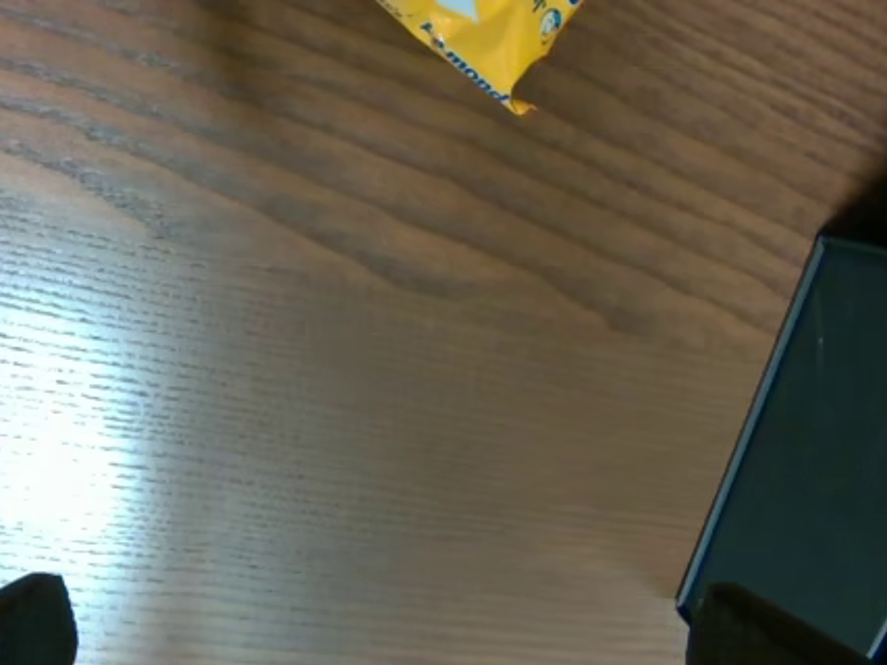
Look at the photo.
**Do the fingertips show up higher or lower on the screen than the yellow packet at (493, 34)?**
lower

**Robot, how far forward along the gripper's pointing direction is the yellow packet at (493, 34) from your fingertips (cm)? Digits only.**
12.7

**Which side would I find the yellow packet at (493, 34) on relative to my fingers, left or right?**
right

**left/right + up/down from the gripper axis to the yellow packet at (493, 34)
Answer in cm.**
right 3.1; up 7.5

